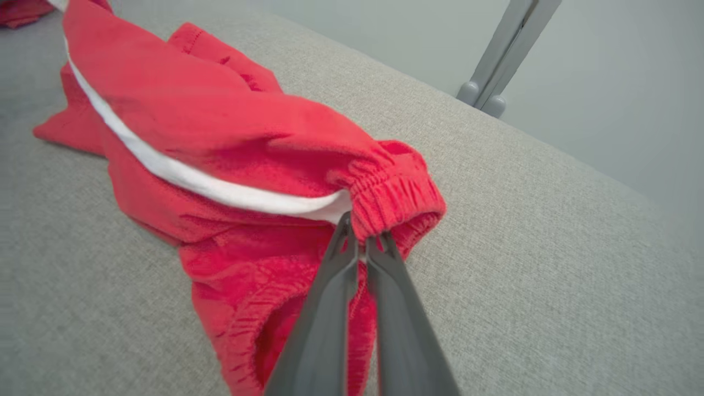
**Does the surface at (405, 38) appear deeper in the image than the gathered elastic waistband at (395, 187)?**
Yes.

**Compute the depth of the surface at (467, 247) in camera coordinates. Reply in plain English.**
From where the picture was taken, the surface at (467, 247) is about 18.1 cm away.

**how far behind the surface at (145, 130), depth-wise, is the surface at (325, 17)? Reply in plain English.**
Measured from the camera, the surface at (325, 17) sits behind the surface at (145, 130) by 57.4 cm.

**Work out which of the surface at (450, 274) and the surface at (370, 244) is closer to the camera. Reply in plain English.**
Out of the surface at (450, 274) and the surface at (370, 244), closest to the camera is the surface at (370, 244).

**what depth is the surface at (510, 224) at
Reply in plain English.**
From where the picture was taken, the surface at (510, 224) is about 20.0 cm away.

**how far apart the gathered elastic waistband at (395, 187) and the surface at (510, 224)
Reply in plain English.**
The straight-line distance between the gathered elastic waistband at (395, 187) and the surface at (510, 224) is 15.1 cm.

